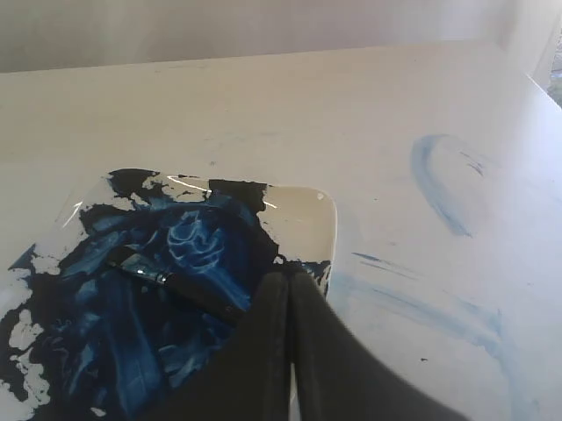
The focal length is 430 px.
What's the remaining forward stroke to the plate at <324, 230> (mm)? Roughly 203 mm ahead of the tips.
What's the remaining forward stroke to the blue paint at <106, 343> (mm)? Roughly 138 mm ahead of the tips.
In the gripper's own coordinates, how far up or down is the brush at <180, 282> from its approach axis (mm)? For the arm to point straight at the brush at <180, 282>, its up/down shift in the tool frame is 99 mm down.
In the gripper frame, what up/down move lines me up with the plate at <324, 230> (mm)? The TCP, moving up or down in the gripper's own frame to center on the plate at <324, 230>, needs to go 72 mm down.
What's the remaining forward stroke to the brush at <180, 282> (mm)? Roughly 174 mm ahead of the tips.
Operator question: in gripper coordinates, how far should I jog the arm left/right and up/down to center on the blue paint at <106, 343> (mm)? The gripper should go 116 mm left and 123 mm down.
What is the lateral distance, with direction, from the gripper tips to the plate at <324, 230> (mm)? Probably 35 mm right.
